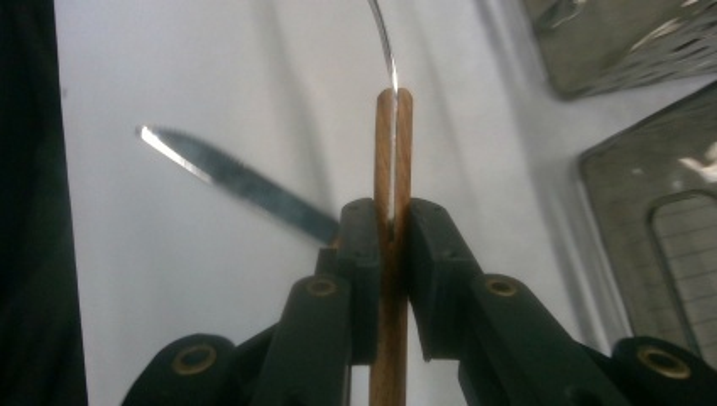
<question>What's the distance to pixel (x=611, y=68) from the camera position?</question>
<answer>16.3cm</answer>
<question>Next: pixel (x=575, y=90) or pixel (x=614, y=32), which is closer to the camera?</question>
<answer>Pixel (x=614, y=32)</answer>
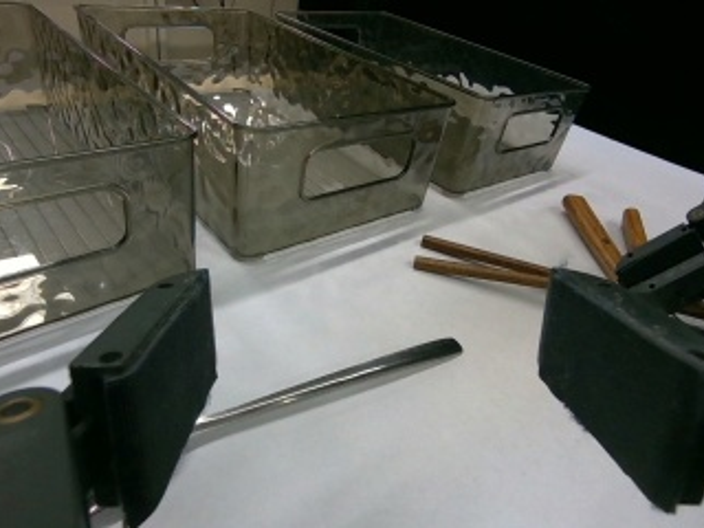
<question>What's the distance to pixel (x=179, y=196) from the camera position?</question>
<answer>21.0cm</answer>
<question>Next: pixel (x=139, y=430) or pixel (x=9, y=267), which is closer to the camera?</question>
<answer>Pixel (x=139, y=430)</answer>
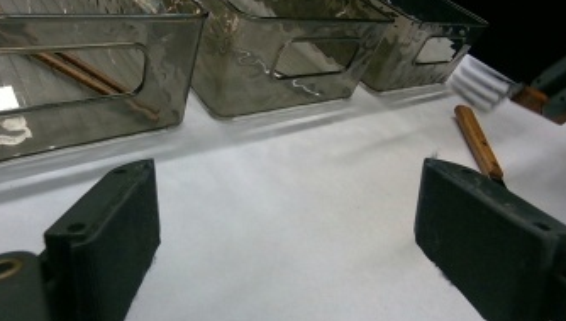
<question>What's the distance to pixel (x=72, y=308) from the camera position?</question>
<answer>6.4cm</answer>
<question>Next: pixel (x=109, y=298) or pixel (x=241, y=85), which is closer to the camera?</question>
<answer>Pixel (x=109, y=298)</answer>
